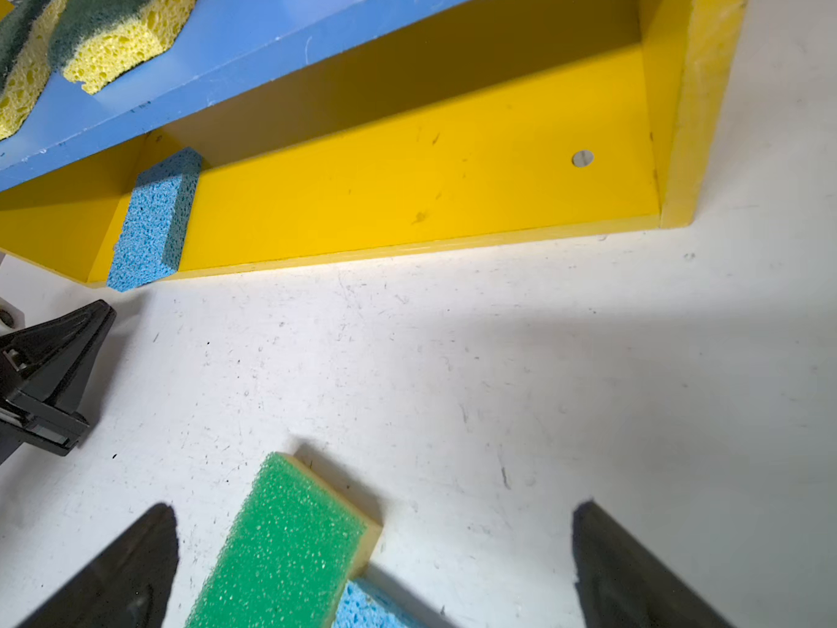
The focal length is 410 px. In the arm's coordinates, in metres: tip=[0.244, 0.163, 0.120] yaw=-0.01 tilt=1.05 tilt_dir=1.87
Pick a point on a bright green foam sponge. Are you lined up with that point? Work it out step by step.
Bright green foam sponge: at (300, 542)
Where the gripper would land if lowered vertically: (489, 521)
Gap right in the picture ≈ -0.086 m
Gap up in the picture ≈ -0.008 m
Picture right, in the arm's axes = (cos(yaw), sin(yaw)) = (cos(-0.01), sin(-0.01)) = (1.000, -0.010)
Picture up, in the arm's axes = (-sin(yaw), cos(yaw)) = (0.010, 1.000)
Move = gap right × picture right + gap up × picture up = -0.086 × (1.000, -0.010) + (-0.008) × (0.010, 1.000) = (-0.086, -0.007) m
Goal = tip + move = (0.244, 0.163) + (-0.086, -0.007) = (0.158, 0.156) m
Length of the move = √((-0.086)² + (-0.007)²) = 0.086 m
Lined up (within 0.02 m)? 0.086 ≥ 0.02, so no
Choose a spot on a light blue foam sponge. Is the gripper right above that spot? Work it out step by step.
Light blue foam sponge: at (149, 245)
Where the gripper would land if lowered vertically: (489, 521)
Gap right in the picture ≈ -0.257 m
Gap up in the picture ≈ 0.198 m
Picture right, in the arm's axes = (cos(yaw), sin(yaw)) = (cos(-0.01), sin(-0.01)) = (1.000, -0.010)
Picture up, in the arm's axes = (-sin(yaw), cos(yaw)) = (0.010, 1.000)
Move = gap right × picture right + gap up × picture up = -0.257 × (1.000, -0.010) + 0.198 × (0.010, 1.000) = (-0.255, 0.201) m
Goal = tip + move = (0.244, 0.163) + (-0.255, 0.201) = (-0.011, 0.364) m
Length of the move = √((-0.255)² + 0.201²) = 0.325 m
Lined up (within 0.02 m)? 0.325 ≥ 0.02, so no
